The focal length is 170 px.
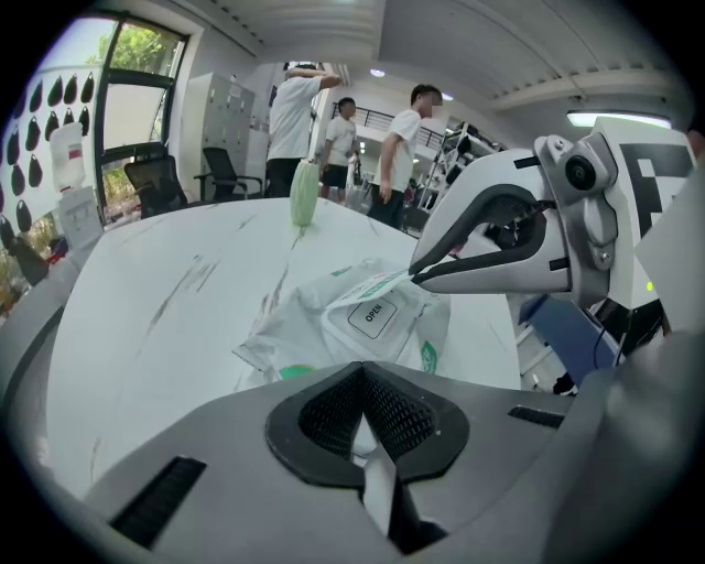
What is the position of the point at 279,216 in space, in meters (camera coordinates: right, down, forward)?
(-0.189, -0.157, 0.366)

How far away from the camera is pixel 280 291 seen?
0.585 feet

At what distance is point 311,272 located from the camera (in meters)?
0.223

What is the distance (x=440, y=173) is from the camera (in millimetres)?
2198

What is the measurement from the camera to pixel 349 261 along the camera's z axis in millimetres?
273

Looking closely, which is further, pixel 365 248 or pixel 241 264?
pixel 365 248

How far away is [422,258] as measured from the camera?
112mm

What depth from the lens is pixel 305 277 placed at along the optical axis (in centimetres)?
21.1

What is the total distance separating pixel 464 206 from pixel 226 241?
313 mm

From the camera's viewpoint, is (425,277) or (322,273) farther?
(322,273)

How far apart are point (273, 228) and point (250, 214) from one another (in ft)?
0.355

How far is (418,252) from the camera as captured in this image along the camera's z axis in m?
0.112

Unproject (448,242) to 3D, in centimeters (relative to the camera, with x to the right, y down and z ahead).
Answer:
(6.3, -2.6, 10.5)

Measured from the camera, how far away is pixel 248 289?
0.166m

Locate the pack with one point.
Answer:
(296, 342)

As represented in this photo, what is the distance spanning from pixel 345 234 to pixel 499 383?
385mm

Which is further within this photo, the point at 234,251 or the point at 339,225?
the point at 339,225

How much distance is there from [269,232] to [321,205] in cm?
31.5
